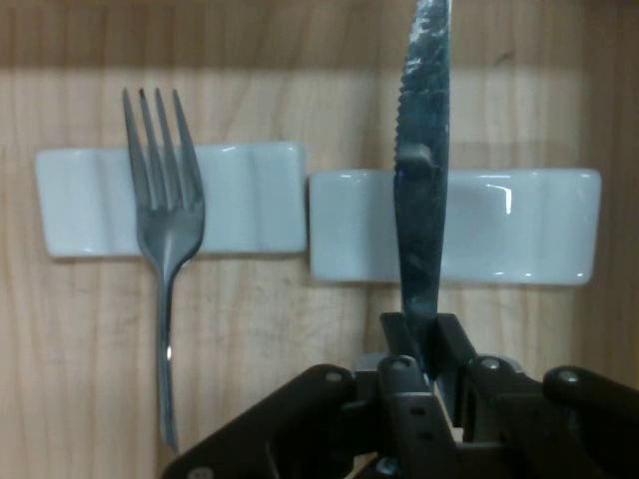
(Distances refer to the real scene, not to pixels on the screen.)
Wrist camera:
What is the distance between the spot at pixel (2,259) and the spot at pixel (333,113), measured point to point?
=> 13.9 cm.
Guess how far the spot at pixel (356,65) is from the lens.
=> 21.8 cm.
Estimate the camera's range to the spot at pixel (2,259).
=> 23.5 cm.
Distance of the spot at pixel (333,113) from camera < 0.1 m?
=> No.
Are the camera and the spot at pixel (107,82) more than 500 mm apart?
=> No.
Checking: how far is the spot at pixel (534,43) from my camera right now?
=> 21.7 cm.
